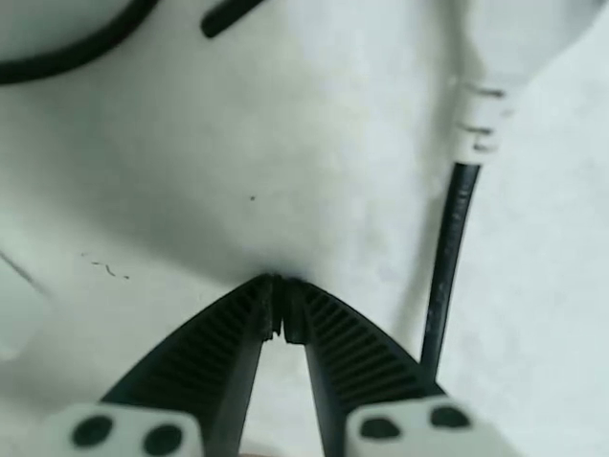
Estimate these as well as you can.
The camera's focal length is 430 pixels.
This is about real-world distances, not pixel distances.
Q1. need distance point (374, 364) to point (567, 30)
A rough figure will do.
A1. 9 centimeters

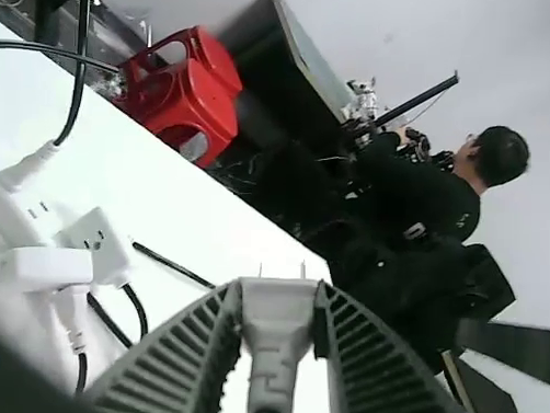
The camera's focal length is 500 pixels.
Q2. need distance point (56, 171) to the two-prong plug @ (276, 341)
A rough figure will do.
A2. 27 centimeters

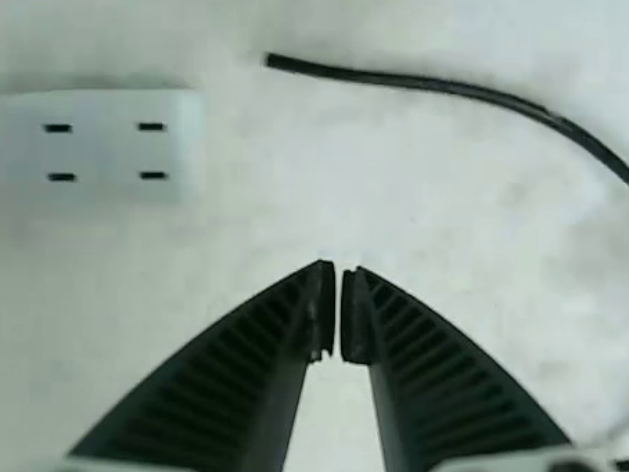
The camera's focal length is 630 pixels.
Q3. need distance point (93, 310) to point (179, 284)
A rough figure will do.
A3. 3 centimeters

